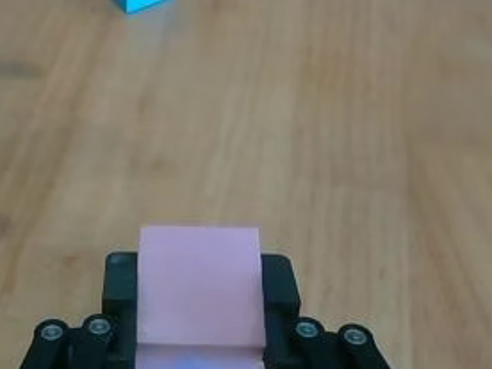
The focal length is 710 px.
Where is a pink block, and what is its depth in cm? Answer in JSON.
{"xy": [196, 273], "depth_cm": 16.5}
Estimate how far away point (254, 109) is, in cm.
29.8
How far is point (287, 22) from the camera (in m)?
0.341
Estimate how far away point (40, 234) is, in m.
0.249
